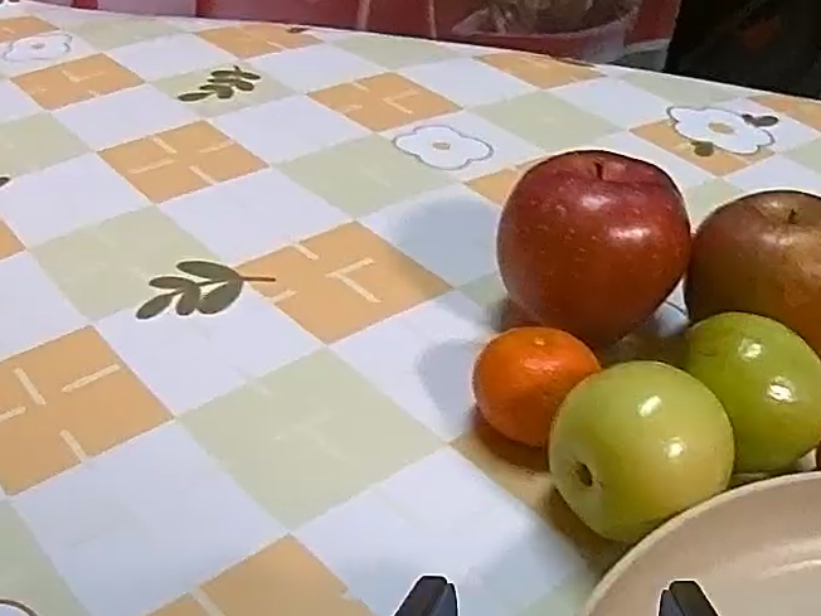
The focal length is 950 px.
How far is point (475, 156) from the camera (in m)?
0.408
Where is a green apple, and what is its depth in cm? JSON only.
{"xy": [636, 440], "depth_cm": 22.8}
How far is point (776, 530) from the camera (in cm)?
23.9
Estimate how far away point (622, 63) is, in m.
1.365
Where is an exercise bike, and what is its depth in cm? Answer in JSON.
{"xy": [776, 1], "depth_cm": 136.0}
